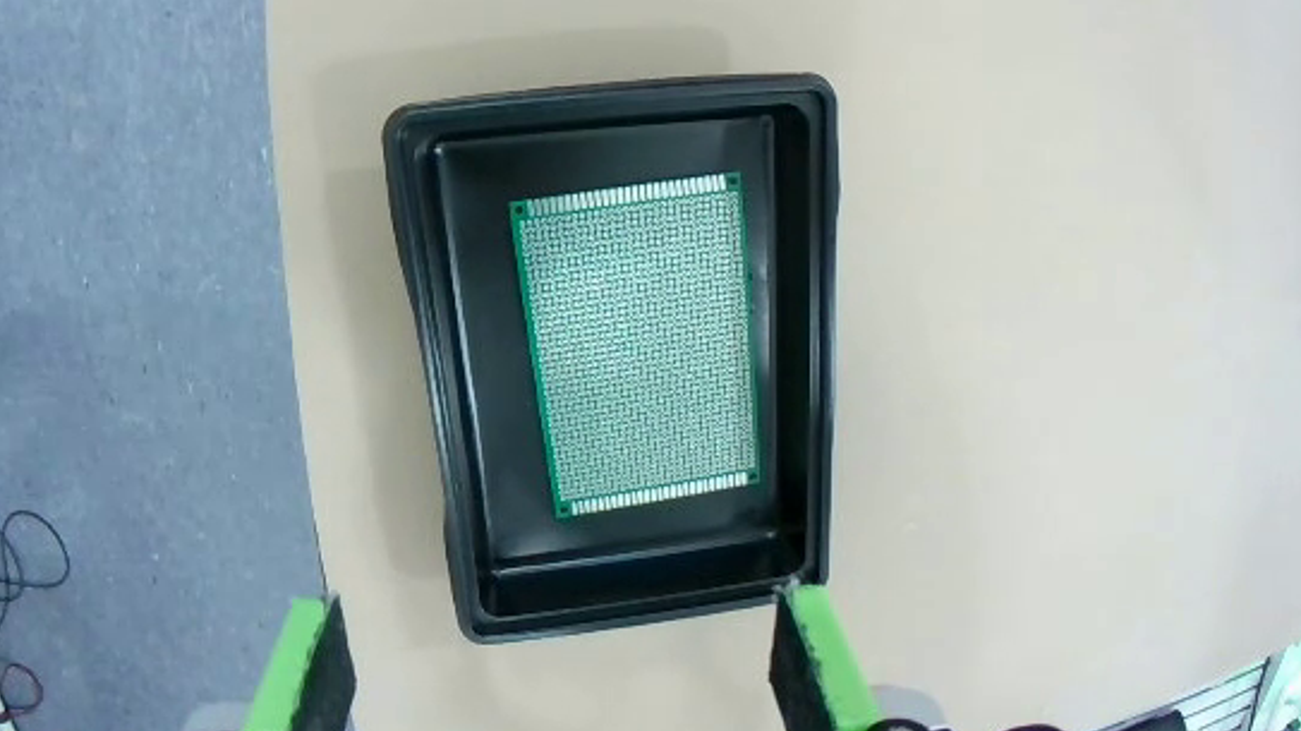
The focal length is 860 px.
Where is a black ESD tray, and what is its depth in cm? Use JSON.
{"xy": [530, 574], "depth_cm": 31.9}
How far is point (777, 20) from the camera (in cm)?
27.3
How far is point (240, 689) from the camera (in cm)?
136.9
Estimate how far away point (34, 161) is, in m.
1.049
